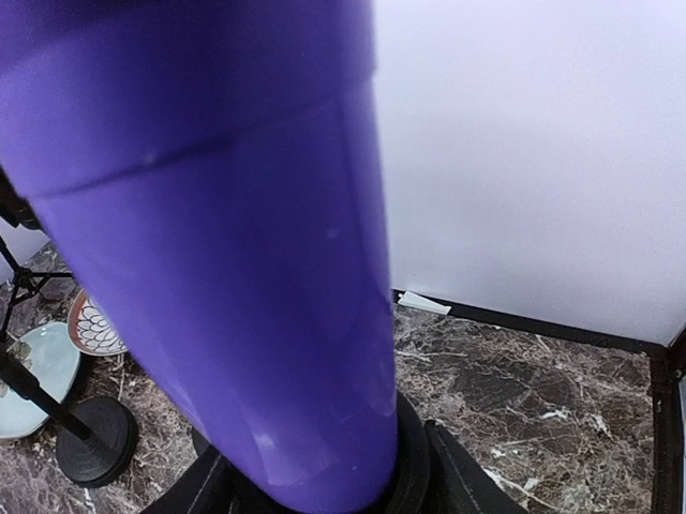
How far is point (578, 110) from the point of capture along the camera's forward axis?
0.230 meters

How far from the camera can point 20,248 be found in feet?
2.163

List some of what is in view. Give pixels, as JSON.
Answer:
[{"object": "purple microphone", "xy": [214, 214]}]

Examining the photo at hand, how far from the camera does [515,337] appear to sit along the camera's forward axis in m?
0.351

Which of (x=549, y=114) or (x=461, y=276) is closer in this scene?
(x=549, y=114)

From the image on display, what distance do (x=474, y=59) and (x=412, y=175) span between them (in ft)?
0.416

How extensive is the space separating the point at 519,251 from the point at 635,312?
159 mm

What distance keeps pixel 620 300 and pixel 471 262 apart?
0.572ft

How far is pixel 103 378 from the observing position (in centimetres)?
37.8

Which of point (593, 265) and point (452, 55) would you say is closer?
point (452, 55)

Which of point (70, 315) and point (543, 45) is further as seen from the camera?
point (70, 315)

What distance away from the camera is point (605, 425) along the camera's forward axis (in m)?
0.252

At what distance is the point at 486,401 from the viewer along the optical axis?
30.4cm

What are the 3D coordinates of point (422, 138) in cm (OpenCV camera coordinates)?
(8.1, -10.7, 31.2)

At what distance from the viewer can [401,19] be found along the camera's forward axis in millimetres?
252

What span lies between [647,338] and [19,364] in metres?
0.635

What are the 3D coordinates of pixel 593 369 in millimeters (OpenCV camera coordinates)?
(266, 115, 299)

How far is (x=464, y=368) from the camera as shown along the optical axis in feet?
1.101
